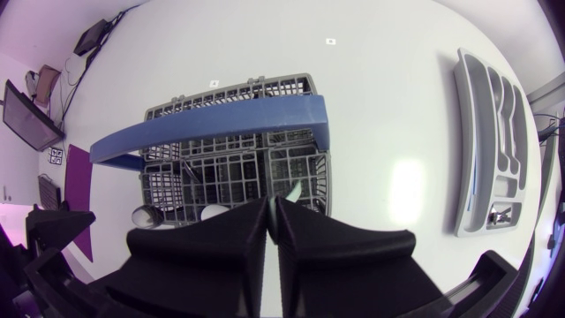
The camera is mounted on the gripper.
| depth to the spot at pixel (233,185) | 0.194 m. |
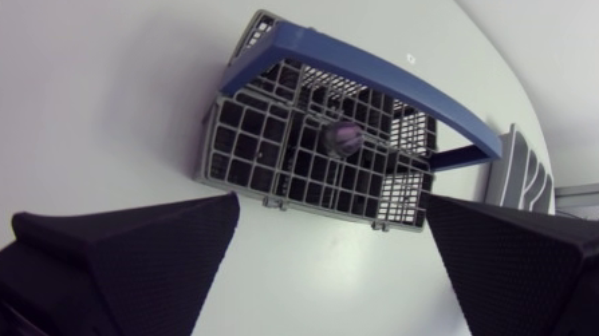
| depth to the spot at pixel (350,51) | 0.145 m. |
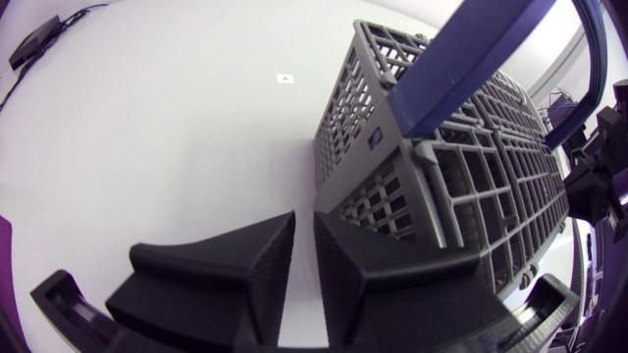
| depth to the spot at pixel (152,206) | 0.142 m. |
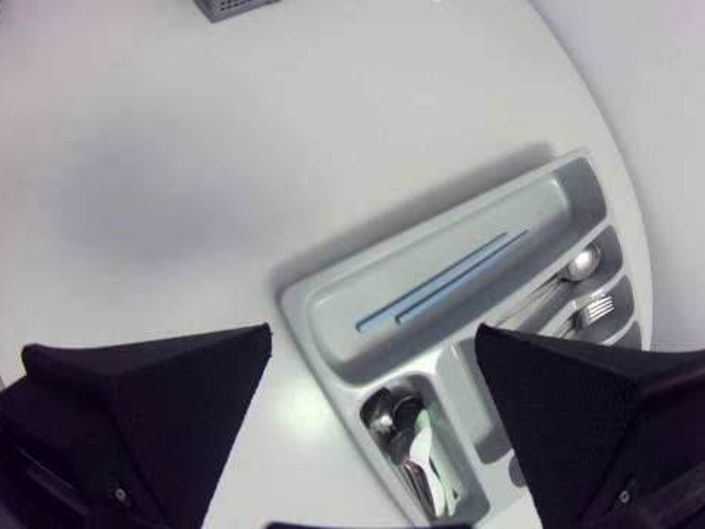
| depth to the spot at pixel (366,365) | 0.246 m. |
